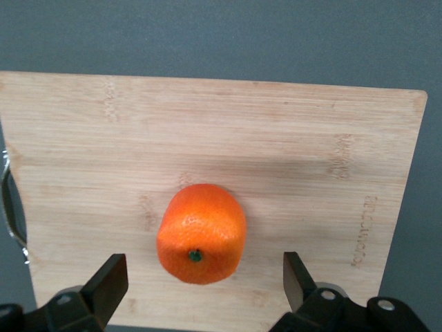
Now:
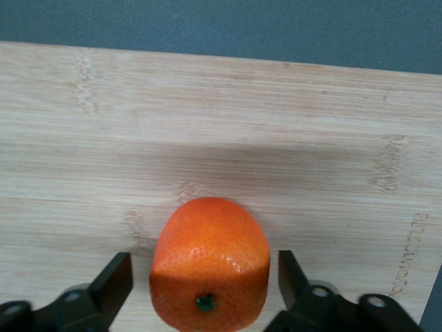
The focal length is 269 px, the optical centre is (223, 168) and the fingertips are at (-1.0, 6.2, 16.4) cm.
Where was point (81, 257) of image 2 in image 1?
[106, 232]
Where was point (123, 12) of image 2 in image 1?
[137, 48]
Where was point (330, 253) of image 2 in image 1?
[300, 229]
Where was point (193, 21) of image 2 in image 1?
[187, 52]
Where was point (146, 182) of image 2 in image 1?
[154, 173]
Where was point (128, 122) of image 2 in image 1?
[141, 128]
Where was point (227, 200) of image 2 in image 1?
[216, 186]
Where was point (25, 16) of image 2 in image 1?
[68, 54]
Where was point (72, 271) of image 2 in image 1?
[99, 243]
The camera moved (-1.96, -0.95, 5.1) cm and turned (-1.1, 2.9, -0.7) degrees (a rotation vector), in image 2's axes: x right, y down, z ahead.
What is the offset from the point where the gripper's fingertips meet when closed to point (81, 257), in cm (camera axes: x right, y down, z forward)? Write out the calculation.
In image 1: (106, 232)
Lens distortion: small
Corrected for the turn = (106, 232) rotated by (1.1, -2.9, 0.7) degrees = (89, 226)
Shift in y = 226 − 257 = -31 px
Pixels from centre = 226 − 168 = 58 px
Depth = (focal length × move down − pixels from centre × move ahead) / shift = (269 × (-0.95) − 58 × 5.1) / (-31) = (-255.55 − 295.8) / (-31) = -551.35 / (-31) = 17.8 cm
Right of the camera = (x − centre x) × depth / focal length = (81 − 223) × 17.8 / 269 = -9.4 cm
Down from the camera = (y − centre y) × depth / focal length = (257 − 168) × 17.8 / 269 = 5.9 cm
Offset = (right, down, depth) − fingertips = (-9.4, 5.9, 17.8) − (-1.0, 6.2, 16.4) = (-8.4, -0.3, 1.4) cm
Would closing now pinch that exact spot? no
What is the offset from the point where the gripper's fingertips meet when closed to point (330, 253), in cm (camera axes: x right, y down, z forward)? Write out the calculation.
In image 1: (300, 229)
Lens distortion: small
Corrected for the turn = (300, 229) rotated by (1.1, -2.9, 0.7) degrees = (284, 224)
Shift in x = 284 − 330 = -46 px
Pixels from centre = 284 − 223 = 61 px
Depth = (focal length × move right − pixels from centre × move ahead) / shift = (269 × (-1.96) − 61 × 5.1) / (-46) = (-527.24 − 311.1) / (-46) = -838.34 / (-46) = 18.2 cm
Right of the camera = (x − centre x) × depth / focal length = (330 − 223) × 18.2 / 269 = 7.2 cm
Down from the camera = (y − centre y) × depth / focal length = (253 − 168) × 18.2 / 269 = 5.8 cm
Offset = (right, down, depth) − fingertips = (7.2, 5.8, 18.2) − (-1.0, 6.2, 16.4) = (8.2, -0.4, 1.8) cm
Would closing now pinch that exact spot? no
